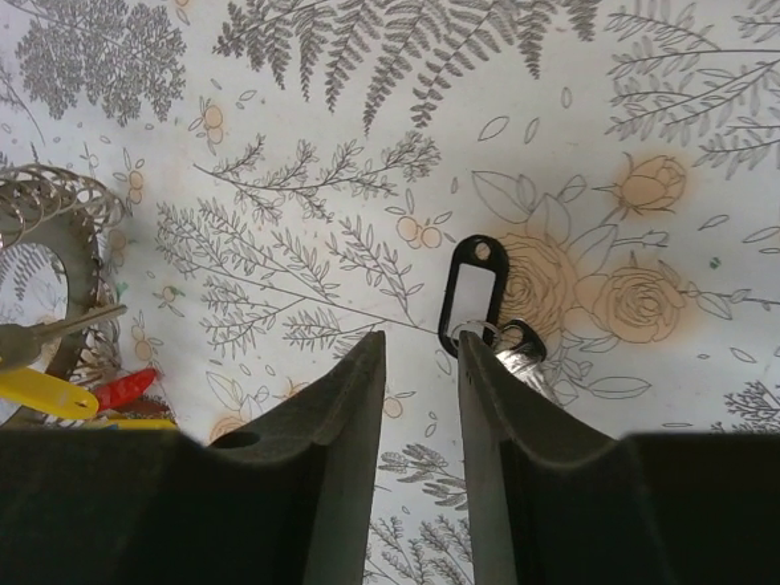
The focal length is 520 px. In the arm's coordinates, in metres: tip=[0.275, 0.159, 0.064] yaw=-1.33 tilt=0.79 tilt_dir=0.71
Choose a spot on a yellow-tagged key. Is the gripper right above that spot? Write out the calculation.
Yellow-tagged key: at (47, 393)
Going straight down, the gripper lands at: (479, 303)
Error right in the image ~ -0.131 m
Error up in the image ~ -0.027 m
Image right, in the arm's axes = (cos(yaw), sin(yaw)) = (cos(-1.33), sin(-1.33)) = (0.238, -0.971)
Image up, in the arm's axes = (-sin(yaw), cos(yaw)) = (0.971, 0.238)
Move = error right * image right + error up * image up = -0.131 * (0.238, -0.971) + (-0.027) * (0.971, 0.238) = (-0.057, 0.121) m
Target = tip + move = (0.275, 0.159) + (-0.057, 0.121) = (0.218, 0.280) m
Length of the move = sqrt((-0.057)**2 + 0.121**2) = 0.134 m
Lined up (within 0.02 m)? 0.134 >= 0.02, so no
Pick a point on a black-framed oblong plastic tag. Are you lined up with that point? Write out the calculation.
Black-framed oblong plastic tag: at (475, 295)
Going straight down, the gripper lands at: (479, 303)
Error right in the image ~ -0.002 m
Error up in the image ~ 0.004 m
Image right, in the arm's axes = (cos(yaw), sin(yaw)) = (cos(-1.33), sin(-1.33)) = (0.238, -0.971)
Image up, in the arm's axes = (-sin(yaw), cos(yaw)) = (0.971, 0.238)
Move = error right * image right + error up * image up = -0.002 * (0.238, -0.971) + 0.004 * (0.971, 0.238) = (0.003, 0.003) m
Target = tip + move = (0.275, 0.159) + (0.003, 0.003) = (0.278, 0.162) m
Length of the move = sqrt(0.003**2 + 0.003**2) = 0.004 m
Lined up (within 0.02 m)? 0.004 < 0.02, so yes
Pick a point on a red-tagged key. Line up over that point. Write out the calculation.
Red-tagged key: at (126, 388)
Going straight down, the gripper lands at: (479, 303)
Error right in the image ~ -0.188 m
Error up in the image ~ -0.062 m
Image right, in the arm's axes = (cos(yaw), sin(yaw)) = (cos(-1.33), sin(-1.33)) = (0.238, -0.971)
Image up, in the arm's axes = (-sin(yaw), cos(yaw)) = (0.971, 0.238)
Move = error right * image right + error up * image up = -0.188 * (0.238, -0.971) + (-0.062) * (0.971, 0.238) = (-0.105, 0.168) m
Target = tip + move = (0.275, 0.159) + (-0.105, 0.168) = (0.170, 0.327) m
Length of the move = sqrt((-0.105)**2 + 0.168**2) = 0.198 m
Lined up before the move (within 0.02 m)? 0.198 >= 0.02, so no
